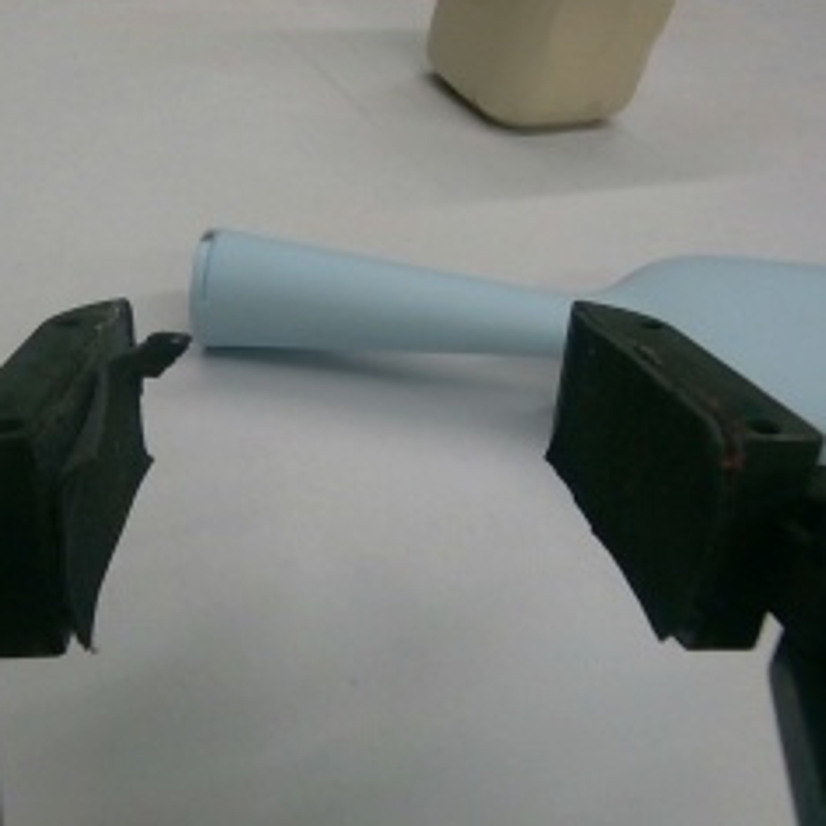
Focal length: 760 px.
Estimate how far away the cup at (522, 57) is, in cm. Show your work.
True size ≈ 9.6 cm
Endpoints: (428, 57), (649, 57)
Size in pixels = 649 − 428 = 221 px
Distance from the camera = focal length × true size ÷ size in pixels = 760 × 9.6 ÷ 221 = 33.0 cm
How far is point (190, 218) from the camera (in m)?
0.25
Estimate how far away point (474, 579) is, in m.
0.17
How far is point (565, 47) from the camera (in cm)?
30.9
